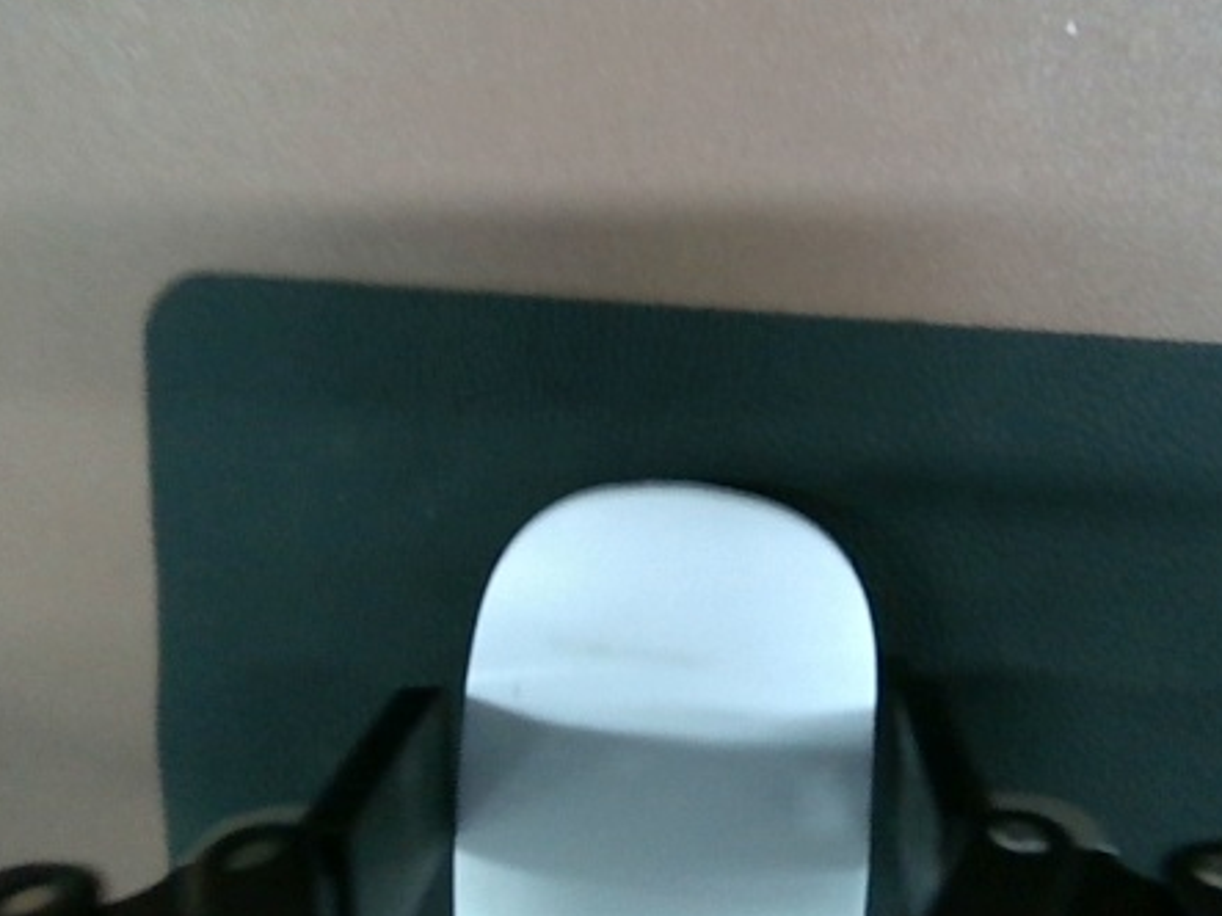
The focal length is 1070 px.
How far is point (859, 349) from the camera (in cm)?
15.3
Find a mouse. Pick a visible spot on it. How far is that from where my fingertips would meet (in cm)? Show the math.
Where the fingertips would meet: at (672, 728), depth ≈ 16.4 cm
Mouse: at (671, 663), depth ≈ 14.2 cm
Forward = object depth − fingertip depth = 14.2 − 16.4 = -2.2 cm
Right of the fingertips ≈ 0.1 cm
Down from the fingertips ≈ -1.7 cm
Distance = √(forward² + right² + down²) = √((-2.2)² + 0.1² + (-1.7)²) = 2.8 cm
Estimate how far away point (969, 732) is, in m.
0.16
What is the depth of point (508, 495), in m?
0.16
